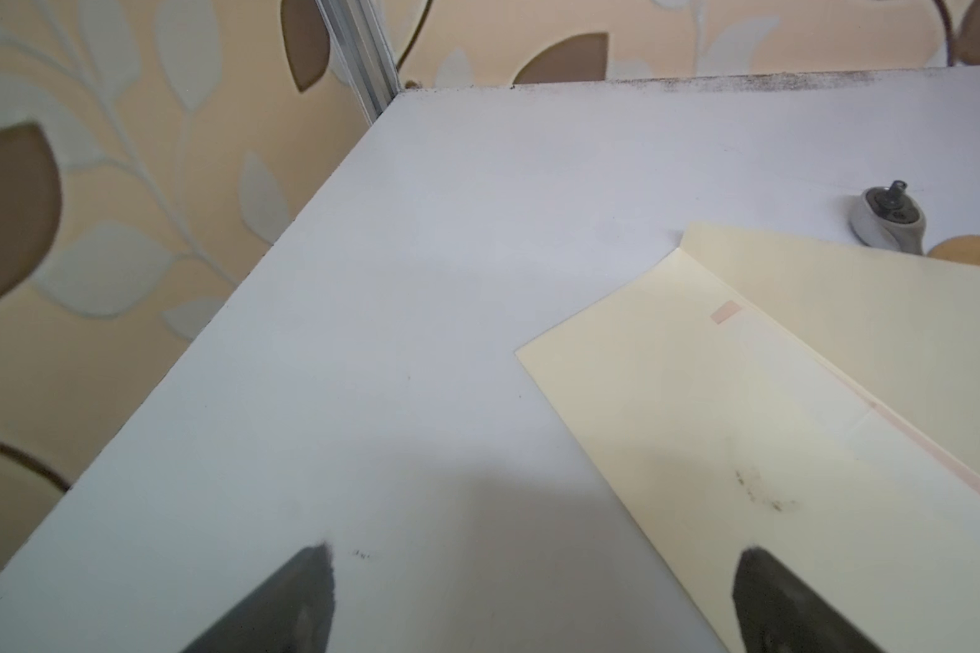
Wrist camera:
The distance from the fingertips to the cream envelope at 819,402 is 5.8in.
